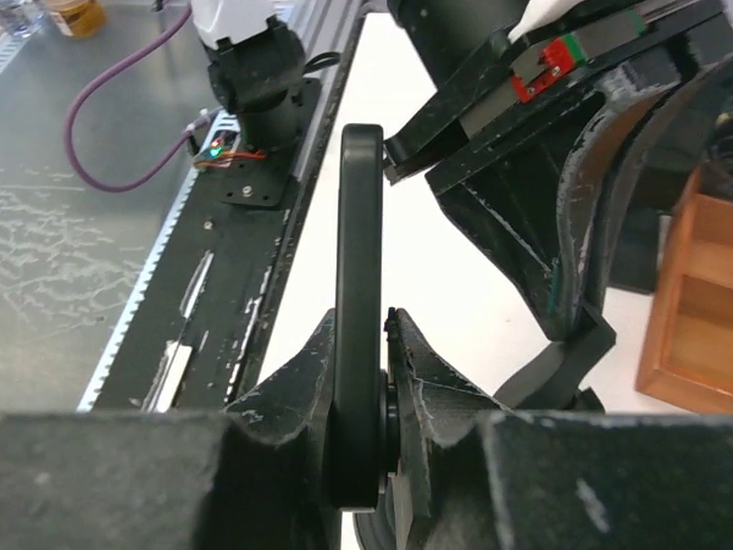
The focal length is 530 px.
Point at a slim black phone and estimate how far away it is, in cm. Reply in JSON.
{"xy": [360, 221], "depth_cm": 8.7}
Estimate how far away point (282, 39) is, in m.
0.471
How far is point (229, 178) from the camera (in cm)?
56.1
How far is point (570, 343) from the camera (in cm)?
20.8
